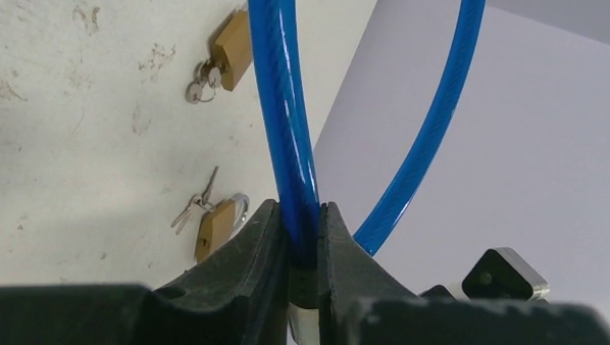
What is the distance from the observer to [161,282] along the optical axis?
0.462 m

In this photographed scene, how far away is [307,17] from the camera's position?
533 millimetres

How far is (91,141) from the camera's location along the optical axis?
285 millimetres

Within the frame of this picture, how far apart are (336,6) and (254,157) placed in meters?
0.243

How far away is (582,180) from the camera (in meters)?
0.766

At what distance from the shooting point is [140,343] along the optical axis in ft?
0.110

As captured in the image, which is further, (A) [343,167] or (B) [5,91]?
(A) [343,167]

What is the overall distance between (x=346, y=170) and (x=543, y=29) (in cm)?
45.2

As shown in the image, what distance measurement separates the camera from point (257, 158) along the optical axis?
56.8 cm

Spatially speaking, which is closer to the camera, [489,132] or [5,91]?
[5,91]

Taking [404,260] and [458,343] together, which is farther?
[404,260]

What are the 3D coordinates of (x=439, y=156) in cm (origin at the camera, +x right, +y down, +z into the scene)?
(25.2, -3.0, 81.8)

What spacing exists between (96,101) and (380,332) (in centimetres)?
28.5

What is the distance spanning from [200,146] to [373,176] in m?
0.478

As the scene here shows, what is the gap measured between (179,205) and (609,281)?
2.442 feet

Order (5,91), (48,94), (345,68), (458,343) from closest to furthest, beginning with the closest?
(458,343) < (5,91) < (48,94) < (345,68)

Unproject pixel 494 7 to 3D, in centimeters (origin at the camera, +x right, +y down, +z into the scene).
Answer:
(36.0, -31.3, 81.6)

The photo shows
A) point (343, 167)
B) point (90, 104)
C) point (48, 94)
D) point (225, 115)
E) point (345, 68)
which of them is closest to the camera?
point (48, 94)

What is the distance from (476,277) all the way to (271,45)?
255 millimetres

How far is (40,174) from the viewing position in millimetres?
259

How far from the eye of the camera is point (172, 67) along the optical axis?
0.332 m

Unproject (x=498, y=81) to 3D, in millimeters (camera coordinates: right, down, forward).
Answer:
(361, -170, 805)

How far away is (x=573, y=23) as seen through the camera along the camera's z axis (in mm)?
757
